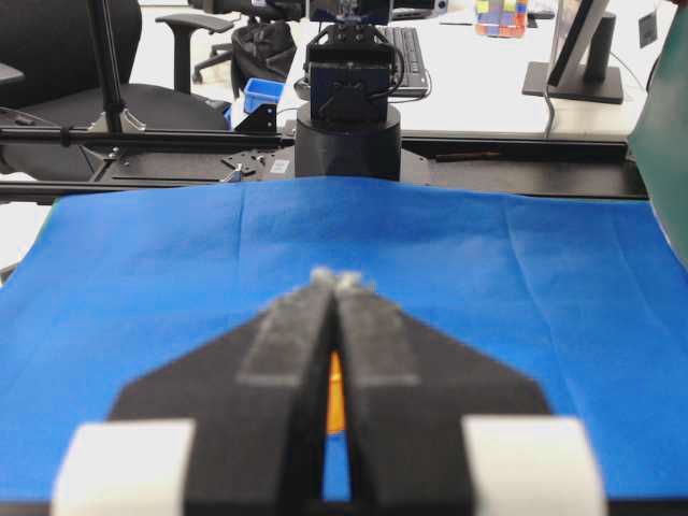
[request] At what distance from the camera does the surface at <464, 171> appear? Measure in centimeters.
[reply] 84.9cm
[request] What distance separates the surface at <676, 158> from the camera? Measure in centimeters.
[reply] 63.3cm
[request] Compute the norm of the vector from the surface at <396, 481> to the surface at <676, 158>. Measure in centimeters.
[reply] 64.3cm
